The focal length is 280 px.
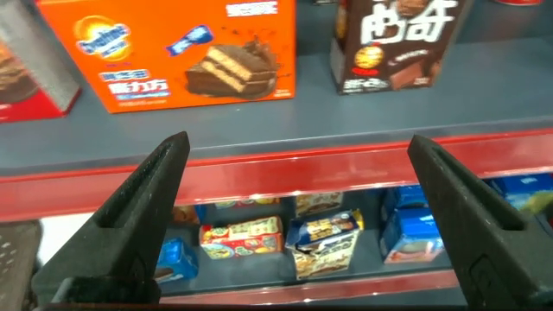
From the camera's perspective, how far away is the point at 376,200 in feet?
2.008

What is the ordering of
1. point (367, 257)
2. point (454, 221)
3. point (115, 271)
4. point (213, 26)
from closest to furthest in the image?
point (115, 271) → point (454, 221) → point (213, 26) → point (367, 257)

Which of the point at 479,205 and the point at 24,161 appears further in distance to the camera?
the point at 24,161

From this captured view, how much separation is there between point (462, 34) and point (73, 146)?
41.6cm

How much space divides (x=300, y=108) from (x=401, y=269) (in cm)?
44.5

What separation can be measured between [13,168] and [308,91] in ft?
0.828

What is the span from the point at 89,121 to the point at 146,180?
208 millimetres

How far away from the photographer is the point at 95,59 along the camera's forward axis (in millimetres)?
216

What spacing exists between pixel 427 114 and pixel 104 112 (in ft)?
0.950

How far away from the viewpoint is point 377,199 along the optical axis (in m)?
0.613

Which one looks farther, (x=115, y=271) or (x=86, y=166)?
(x=86, y=166)

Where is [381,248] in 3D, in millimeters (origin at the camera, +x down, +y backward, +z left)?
(179, -555, -206)

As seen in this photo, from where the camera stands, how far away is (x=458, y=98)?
261 mm

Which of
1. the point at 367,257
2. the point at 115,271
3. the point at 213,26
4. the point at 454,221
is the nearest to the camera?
the point at 115,271

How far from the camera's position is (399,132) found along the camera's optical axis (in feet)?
0.766

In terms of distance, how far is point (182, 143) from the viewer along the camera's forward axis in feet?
0.382

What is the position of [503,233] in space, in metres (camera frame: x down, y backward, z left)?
(0.020, -0.073, -0.059)

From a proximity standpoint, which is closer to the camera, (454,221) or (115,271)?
(115,271)

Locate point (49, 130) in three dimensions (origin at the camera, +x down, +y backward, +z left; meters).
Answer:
(-0.022, -0.249, 0.199)

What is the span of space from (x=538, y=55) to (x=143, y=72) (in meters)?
0.393

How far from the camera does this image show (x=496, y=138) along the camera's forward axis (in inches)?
9.26

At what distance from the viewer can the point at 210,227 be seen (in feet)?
1.653

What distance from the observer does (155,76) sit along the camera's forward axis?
0.232 meters
